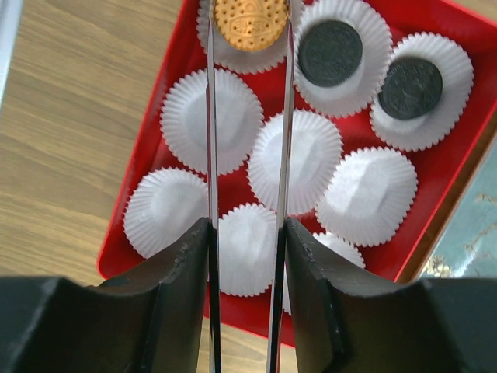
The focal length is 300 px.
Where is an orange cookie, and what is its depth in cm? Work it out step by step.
Pixel: (251, 25)
Endpoints: (217, 25), (284, 25)
Apparent size = 284 - 217 = 67 px
Actual size ≈ 4.6 cm
Distance from the camera = focal length * actual size / apparent size = 300 * 4.6 / 67 = 20.6 cm
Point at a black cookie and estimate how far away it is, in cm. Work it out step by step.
Pixel: (330, 50)
Endpoints: (330, 20), (330, 86)
Apparent size = 86 - 20 = 66 px
Actual size ≈ 4.6 cm
Distance from the camera = focal length * actual size / apparent size = 300 * 4.6 / 66 = 20.9 cm
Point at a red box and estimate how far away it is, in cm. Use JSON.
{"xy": [439, 163], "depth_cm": 21.3}
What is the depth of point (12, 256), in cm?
27.5
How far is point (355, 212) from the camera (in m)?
0.251
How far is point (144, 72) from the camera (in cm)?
24.0
